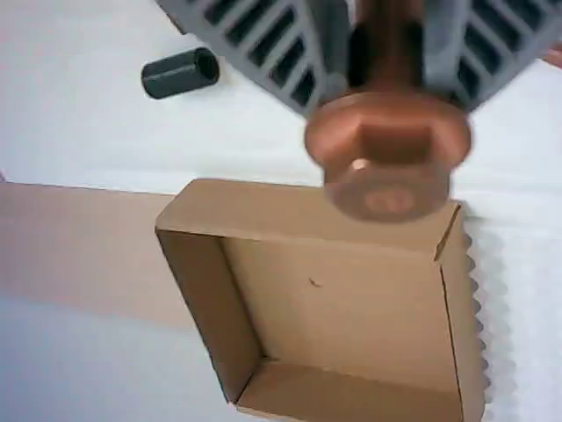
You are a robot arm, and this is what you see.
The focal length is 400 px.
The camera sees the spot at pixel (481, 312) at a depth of 404 millimetres.
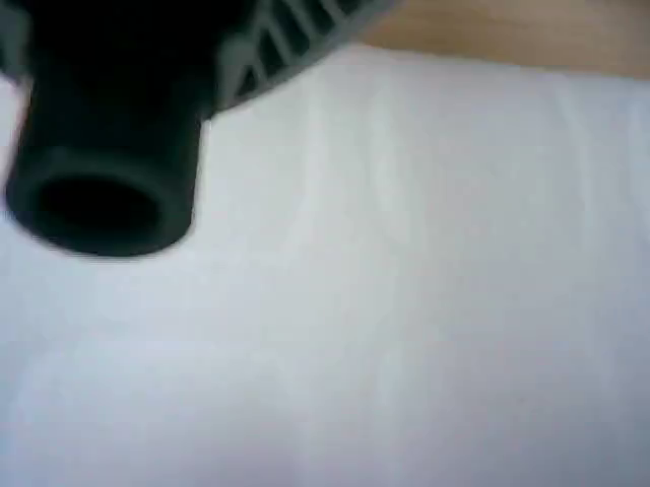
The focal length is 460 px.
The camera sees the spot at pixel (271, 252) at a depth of 223 millimetres.
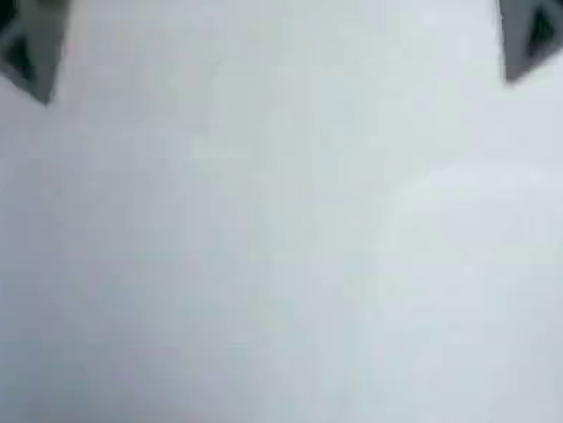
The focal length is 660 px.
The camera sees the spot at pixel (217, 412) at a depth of 190 millimetres.
